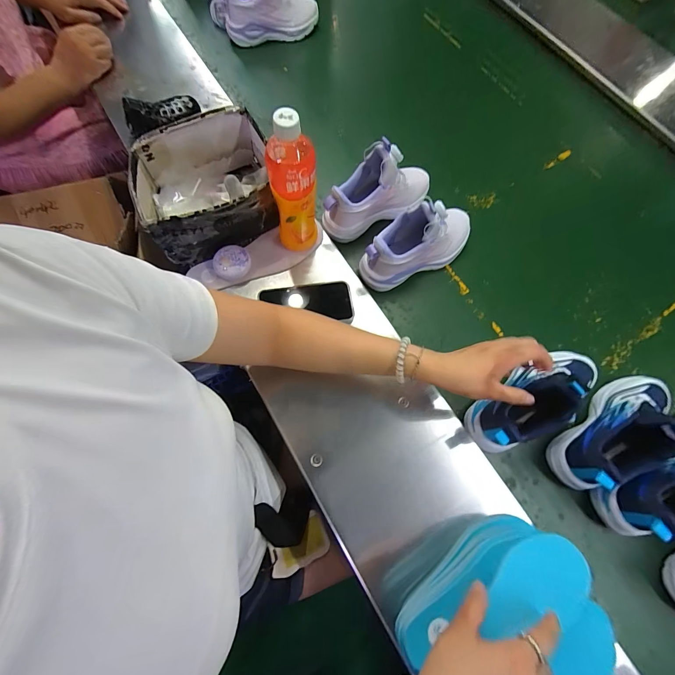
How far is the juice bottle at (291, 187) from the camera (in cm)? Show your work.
Opposite edges: (289, 107), (293, 251)
Physical size across the view: about 21.2 cm
Size in the image = sqrt((293 - 289)^2 + (251 - 107)^2) = 144 px
Focal length: about 310 px
Distance = focal length * physical size / size in the image = 310 * 21.2 / 144 = 45.6 cm
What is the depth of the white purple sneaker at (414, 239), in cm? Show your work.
Opposite edges: (361, 278), (466, 212)
Physical size across the view: about 21.1 cm
Size in the image = sqrt((466 - 361)^2 + (278 - 212)^2) = 124 px
Distance = focal length * physical size / size in the image = 310 * 21.1 / 124 = 52.8 cm
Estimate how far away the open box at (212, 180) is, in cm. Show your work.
Opposite edges: (182, 120), (212, 258)
Physical size across the view: about 23.4 cm
Size in the image = sqrt((212 - 182)^2 + (258 - 120)^2) = 141 px
Distance = focal length * physical size / size in the image = 310 * 23.4 / 141 = 51.4 cm
